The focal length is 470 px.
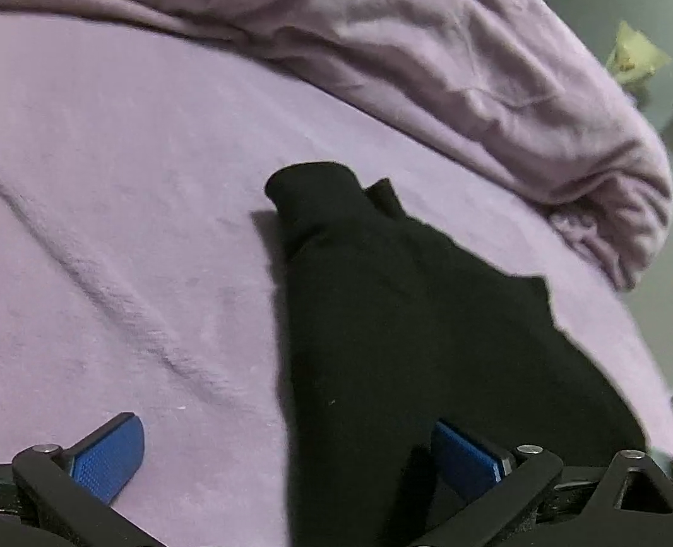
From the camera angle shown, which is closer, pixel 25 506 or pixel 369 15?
pixel 25 506

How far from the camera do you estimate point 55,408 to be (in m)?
0.124

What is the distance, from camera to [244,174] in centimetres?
26.4

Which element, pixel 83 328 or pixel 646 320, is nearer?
pixel 83 328

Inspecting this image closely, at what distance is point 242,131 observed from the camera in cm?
29.6

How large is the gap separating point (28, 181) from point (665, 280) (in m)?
1.988

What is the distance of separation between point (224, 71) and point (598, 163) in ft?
1.436

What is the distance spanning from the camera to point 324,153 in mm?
331

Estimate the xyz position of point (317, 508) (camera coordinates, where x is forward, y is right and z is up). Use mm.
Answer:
(136, -5, -74)

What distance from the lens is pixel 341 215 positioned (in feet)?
0.677

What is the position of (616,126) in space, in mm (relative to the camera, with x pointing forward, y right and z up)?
(478, 340, 181)

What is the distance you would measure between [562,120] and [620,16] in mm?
2200

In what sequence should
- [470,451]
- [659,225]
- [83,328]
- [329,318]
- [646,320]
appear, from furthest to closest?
[646,320]
[659,225]
[329,318]
[83,328]
[470,451]

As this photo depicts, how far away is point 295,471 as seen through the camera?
0.154 meters

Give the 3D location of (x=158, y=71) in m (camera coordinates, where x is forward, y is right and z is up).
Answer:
(0.294, -0.121, 0.144)

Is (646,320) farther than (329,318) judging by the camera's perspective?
Yes

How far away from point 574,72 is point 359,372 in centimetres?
49.2

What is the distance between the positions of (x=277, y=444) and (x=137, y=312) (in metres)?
0.071

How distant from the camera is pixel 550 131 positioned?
47.8 cm

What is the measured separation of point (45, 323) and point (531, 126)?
49.6cm

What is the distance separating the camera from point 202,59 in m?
0.338

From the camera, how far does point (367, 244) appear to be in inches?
8.04

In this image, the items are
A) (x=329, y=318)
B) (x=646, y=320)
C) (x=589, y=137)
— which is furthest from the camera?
(x=646, y=320)
